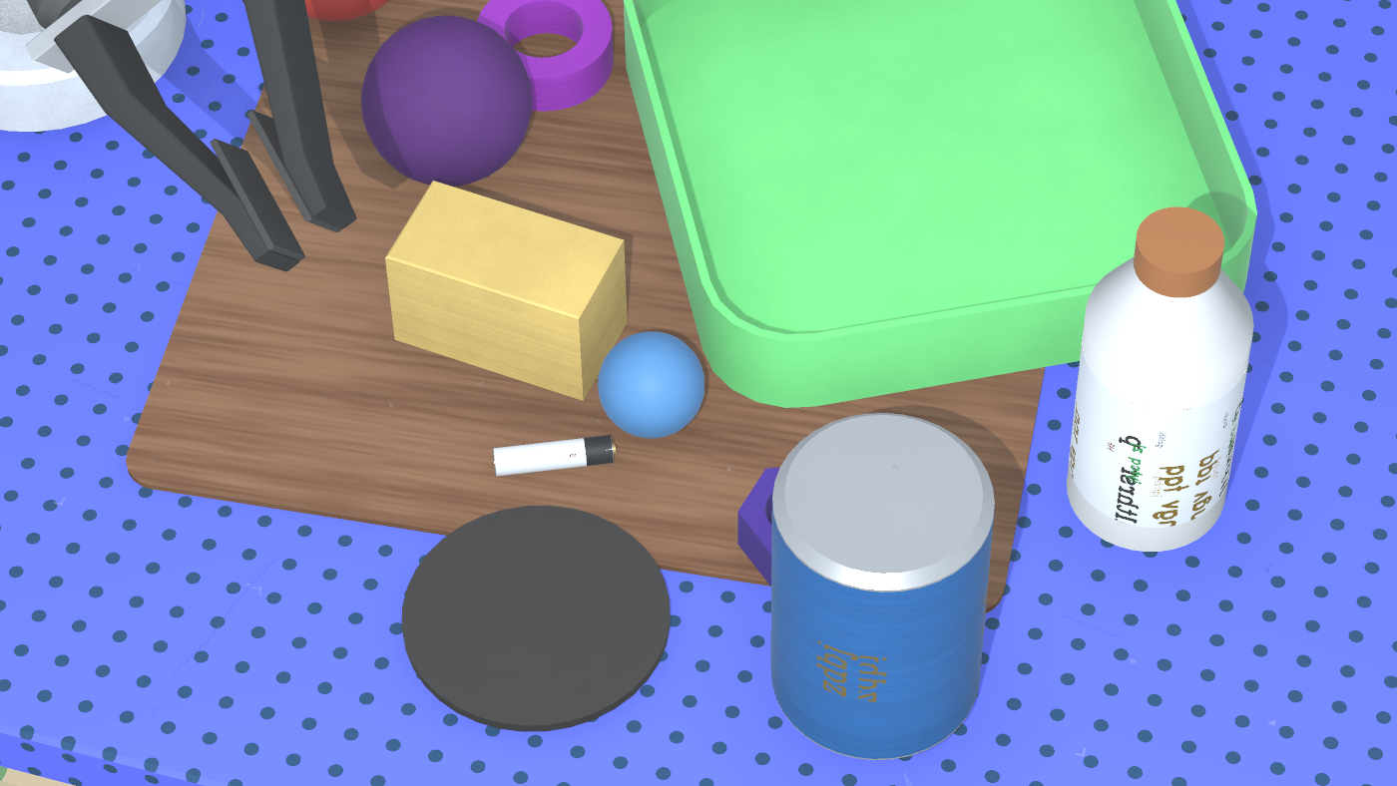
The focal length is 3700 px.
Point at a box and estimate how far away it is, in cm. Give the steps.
Location: (507, 289)
Edge pixels: (389, 251), (624, 327)
Apparent span = sqrt((624 - 389)^2 + (327 - 251)^2) = 247 px
Real span ≈ 9.5 cm
Depth = focal length * real span / apparent span = 3700 * 9.5 / 247 = 142.3 cm
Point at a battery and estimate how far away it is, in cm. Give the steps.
Location: (554, 455)
Edge pixels: (494, 462), (615, 448)
Apparent span = sqrt((615 - 494)^2 + (462 - 448)^2) = 122 px
Real span ≈ 4.5 cm
Depth = focal length * real span / apparent span = 3700 * 4.5 / 122 = 136.5 cm
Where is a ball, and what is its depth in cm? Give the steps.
Location: (446, 101)
Edge pixels: (386, 40), (506, 161)
Apparent span = sqrt((506 - 386)^2 + (161 - 40)^2) = 170 px
Real span ≈ 6.6 cm
Depth = focal length * real span / apparent span = 3700 * 6.6 / 170 = 143.6 cm
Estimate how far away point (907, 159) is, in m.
1.468
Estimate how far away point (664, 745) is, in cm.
130.4
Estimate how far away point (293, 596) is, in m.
1.346
